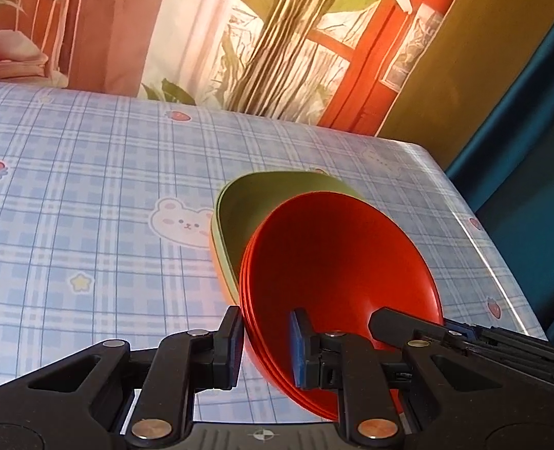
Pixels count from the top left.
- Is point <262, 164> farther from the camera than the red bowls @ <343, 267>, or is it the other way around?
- point <262, 164>
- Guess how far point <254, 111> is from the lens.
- 56.1 cm
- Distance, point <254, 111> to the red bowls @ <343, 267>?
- 42.3 cm
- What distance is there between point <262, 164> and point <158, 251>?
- 17.2 cm
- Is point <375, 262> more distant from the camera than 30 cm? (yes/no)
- no
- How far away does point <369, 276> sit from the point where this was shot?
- 19.2 cm
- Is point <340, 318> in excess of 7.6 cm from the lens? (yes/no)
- yes
